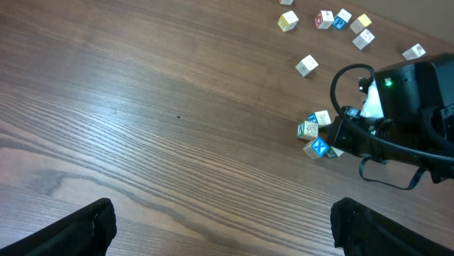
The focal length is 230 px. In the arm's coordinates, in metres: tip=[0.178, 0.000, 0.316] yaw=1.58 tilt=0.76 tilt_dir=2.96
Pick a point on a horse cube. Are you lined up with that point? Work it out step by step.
Horse cube: at (308, 128)
Where the gripper would land, going straight down: (194, 200)
Error right in the image ≈ 0.215 m
Error up in the image ≈ 0.136 m
Image right, in the arm's axes = (cos(yaw), sin(yaw)) = (cos(1.58), sin(1.58)) = (-0.009, 1.000)
Image up, in the arm's axes = (-sin(yaw), cos(yaw)) = (-1.000, -0.009)
Move = error right · image right + error up · image up = 0.215 · (-0.009, 1.000) + 0.136 · (-1.000, -0.009) = (-0.138, 0.214) m
Target = tip + move = (0.178, 0.000) + (-0.138, 0.214) = (0.040, 0.214) m
Length of the move = √((-0.138)² + 0.214²) = 0.255 m
Lined up (within 0.02 m)? 0.255 ≥ 0.02, so no
